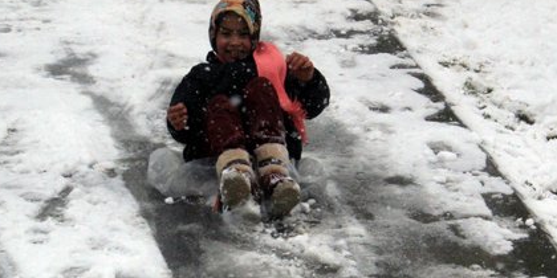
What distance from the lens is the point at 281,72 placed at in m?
6.55

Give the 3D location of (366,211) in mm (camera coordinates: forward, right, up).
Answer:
(6180, 415, -341)

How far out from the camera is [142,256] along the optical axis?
562 cm

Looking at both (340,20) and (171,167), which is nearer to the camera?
(171,167)

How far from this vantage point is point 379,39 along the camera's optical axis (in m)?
8.58

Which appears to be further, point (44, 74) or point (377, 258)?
point (44, 74)

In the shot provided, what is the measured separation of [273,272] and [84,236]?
866mm

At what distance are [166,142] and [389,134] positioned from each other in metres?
1.21

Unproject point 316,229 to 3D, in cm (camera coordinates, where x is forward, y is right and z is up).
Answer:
(597, 17, -41)

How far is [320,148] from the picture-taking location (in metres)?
6.85

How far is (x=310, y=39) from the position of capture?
848 cm

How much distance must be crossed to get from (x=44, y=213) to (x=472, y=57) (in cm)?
343

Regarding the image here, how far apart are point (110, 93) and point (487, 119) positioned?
213cm

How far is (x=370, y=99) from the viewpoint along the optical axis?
754 centimetres

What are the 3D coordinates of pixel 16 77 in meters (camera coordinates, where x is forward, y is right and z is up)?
(7.52, -1.51, 0.35)

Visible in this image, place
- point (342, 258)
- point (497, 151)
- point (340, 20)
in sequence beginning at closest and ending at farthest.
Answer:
point (342, 258) < point (497, 151) < point (340, 20)

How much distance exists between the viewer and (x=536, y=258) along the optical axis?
579 centimetres

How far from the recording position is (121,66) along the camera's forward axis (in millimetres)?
7780

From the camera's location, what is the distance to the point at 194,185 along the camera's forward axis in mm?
6268

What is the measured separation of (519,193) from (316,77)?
1.15m

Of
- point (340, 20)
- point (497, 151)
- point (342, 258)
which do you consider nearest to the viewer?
point (342, 258)

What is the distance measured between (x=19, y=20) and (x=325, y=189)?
3039 millimetres

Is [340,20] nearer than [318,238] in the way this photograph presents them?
No
